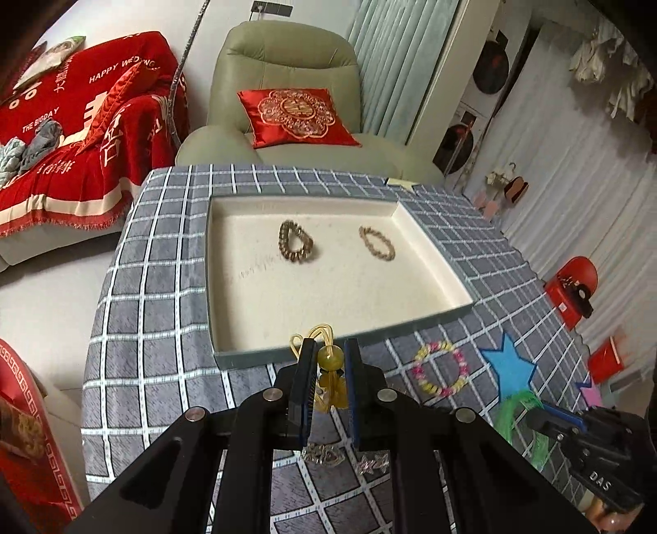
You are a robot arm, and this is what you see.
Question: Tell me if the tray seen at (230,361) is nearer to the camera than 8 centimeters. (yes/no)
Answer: No.

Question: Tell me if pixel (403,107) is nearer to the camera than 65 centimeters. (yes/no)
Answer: No.

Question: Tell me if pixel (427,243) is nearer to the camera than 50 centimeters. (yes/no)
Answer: Yes.

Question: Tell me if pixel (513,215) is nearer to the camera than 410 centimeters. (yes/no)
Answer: Yes.

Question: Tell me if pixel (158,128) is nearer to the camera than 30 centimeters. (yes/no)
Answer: No.

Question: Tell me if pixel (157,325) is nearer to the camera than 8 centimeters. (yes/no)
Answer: No.

